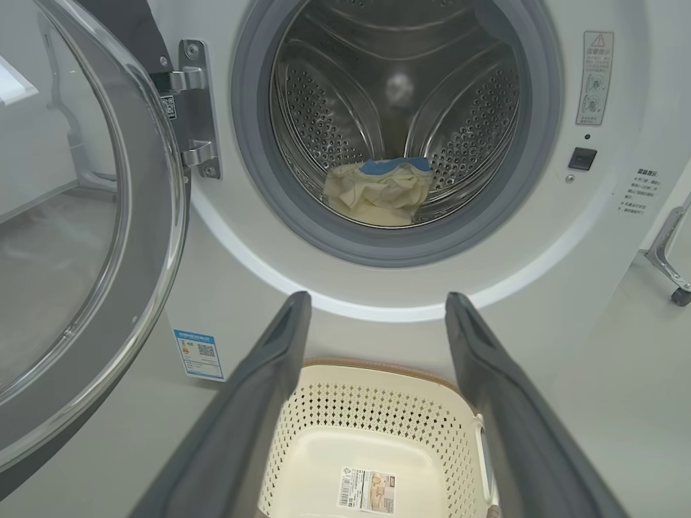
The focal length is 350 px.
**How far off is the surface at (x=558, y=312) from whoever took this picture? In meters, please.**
0.418 metres

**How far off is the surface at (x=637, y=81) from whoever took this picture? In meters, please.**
0.277 metres

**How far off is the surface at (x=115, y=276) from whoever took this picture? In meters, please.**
0.304 metres

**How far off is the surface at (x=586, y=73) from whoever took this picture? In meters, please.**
0.291 metres

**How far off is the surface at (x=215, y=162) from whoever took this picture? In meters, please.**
0.404 metres

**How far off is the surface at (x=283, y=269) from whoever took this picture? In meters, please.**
0.482 metres

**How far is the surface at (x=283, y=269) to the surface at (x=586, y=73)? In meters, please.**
0.403 metres

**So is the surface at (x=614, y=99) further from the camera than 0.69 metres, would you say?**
no

